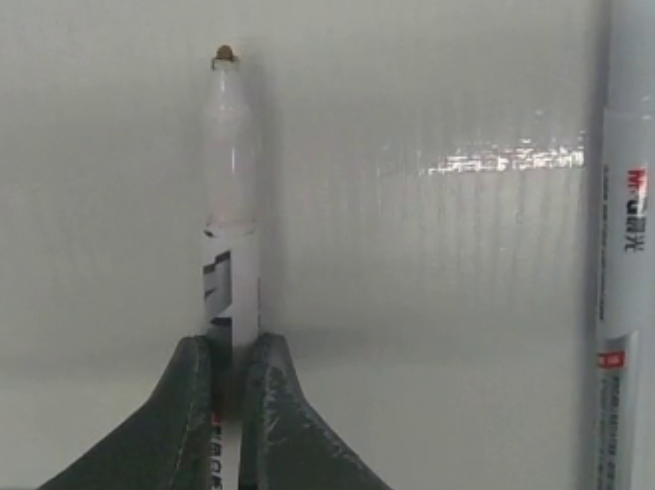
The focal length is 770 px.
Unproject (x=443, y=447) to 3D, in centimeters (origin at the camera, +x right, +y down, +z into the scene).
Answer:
(2.4, 4.2, 16.3)

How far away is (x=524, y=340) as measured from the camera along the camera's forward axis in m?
0.152

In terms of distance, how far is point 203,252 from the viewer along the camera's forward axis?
0.445ft

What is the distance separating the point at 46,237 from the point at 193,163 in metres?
0.032

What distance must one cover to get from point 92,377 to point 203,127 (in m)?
0.060

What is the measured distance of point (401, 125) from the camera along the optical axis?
0.133 meters

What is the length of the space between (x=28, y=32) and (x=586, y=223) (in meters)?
0.103

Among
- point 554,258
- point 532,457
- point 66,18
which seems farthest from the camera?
point 532,457

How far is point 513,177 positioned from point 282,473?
75 millimetres

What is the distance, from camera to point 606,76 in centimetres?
13.0

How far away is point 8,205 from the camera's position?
0.138 metres

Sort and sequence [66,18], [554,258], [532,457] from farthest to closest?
1. [532,457]
2. [554,258]
3. [66,18]

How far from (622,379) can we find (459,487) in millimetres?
43

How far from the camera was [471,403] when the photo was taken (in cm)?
15.8

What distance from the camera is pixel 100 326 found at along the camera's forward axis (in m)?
0.150

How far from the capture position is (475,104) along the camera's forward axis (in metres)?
0.131

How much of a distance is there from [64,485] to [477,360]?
9.3cm

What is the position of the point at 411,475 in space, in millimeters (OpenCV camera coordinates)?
(18, 49, 167)

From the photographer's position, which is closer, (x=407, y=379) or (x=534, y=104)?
(x=534, y=104)

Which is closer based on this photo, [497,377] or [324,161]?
[324,161]

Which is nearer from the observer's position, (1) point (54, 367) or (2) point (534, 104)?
(2) point (534, 104)

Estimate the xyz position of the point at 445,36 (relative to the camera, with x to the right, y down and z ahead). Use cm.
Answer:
(1.9, -3.4, 12.6)

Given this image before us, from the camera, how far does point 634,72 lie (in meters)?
0.126
